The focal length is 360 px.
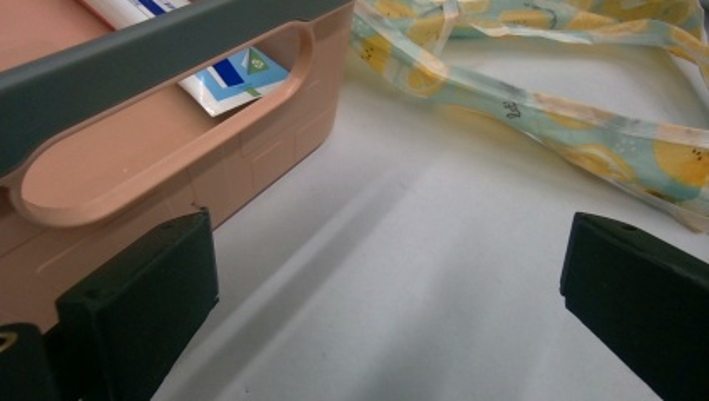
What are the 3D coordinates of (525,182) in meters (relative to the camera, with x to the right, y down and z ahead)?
(0.088, -0.009, 0.186)

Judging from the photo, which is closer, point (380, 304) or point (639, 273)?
point (639, 273)

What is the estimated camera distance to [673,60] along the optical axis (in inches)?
10.76

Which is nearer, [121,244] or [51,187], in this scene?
[121,244]

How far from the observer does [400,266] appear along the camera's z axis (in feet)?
0.494

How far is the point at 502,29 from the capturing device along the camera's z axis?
9.84 inches

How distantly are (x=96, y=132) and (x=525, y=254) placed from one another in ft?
0.676

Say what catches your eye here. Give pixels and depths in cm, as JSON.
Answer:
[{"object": "toothpaste box", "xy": [233, 79], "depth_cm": 18.0}]

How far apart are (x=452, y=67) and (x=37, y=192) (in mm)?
200

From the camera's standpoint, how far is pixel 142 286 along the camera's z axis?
6.0cm

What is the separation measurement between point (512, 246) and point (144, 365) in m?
0.147

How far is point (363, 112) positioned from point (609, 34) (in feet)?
0.682

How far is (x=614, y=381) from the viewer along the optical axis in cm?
13.3

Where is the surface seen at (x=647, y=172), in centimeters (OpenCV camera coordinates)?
(14.1, -1.3, 17.3)

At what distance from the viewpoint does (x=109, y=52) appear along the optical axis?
6.9 cm

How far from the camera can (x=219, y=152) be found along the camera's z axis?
0.118m

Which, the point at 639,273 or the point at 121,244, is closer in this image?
the point at 639,273

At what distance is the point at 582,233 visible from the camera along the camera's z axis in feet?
0.269
